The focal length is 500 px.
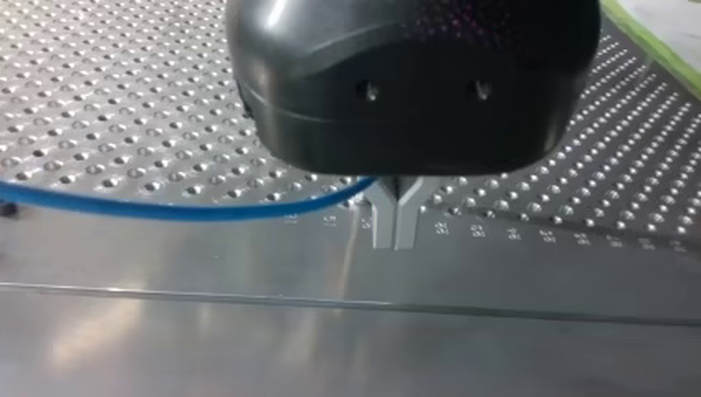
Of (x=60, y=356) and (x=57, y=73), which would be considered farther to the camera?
(x=57, y=73)

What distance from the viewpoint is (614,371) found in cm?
21.2

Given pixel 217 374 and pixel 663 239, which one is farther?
pixel 663 239

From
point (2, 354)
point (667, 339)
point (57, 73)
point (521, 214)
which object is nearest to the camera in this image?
point (2, 354)

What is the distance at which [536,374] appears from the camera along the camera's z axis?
0.204 m

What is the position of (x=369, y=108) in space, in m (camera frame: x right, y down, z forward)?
(0.002, -0.017, 0.080)

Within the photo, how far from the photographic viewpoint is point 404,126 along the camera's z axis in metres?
0.083

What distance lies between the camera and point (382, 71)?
0.075 m

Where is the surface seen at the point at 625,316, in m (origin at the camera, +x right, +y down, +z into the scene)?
(0.127, 0.048, 0.237)

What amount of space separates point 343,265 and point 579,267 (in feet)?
0.407

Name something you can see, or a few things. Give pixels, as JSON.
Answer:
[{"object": "blue cable", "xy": [164, 207]}]

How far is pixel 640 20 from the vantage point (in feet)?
2.180

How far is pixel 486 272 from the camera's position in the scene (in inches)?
9.68

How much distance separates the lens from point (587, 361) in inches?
8.40

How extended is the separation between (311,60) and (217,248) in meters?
0.168

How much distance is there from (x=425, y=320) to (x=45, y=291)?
0.154 meters

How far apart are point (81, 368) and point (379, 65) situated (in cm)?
16.0

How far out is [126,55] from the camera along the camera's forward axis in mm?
356
